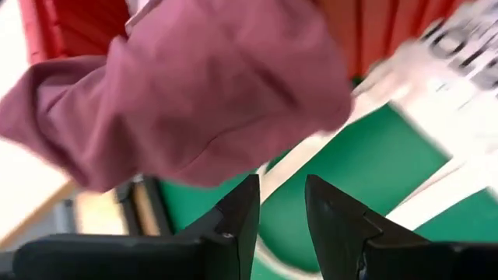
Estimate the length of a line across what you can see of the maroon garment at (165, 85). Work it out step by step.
Actual size ≈ 10.6 cm
Edges: (136, 24), (214, 185)
Apparent size = √((214 − 136)² + (185 − 24)²) = 179 px
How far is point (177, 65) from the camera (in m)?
0.110
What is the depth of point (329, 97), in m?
0.115
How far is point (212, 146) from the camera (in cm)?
15.1
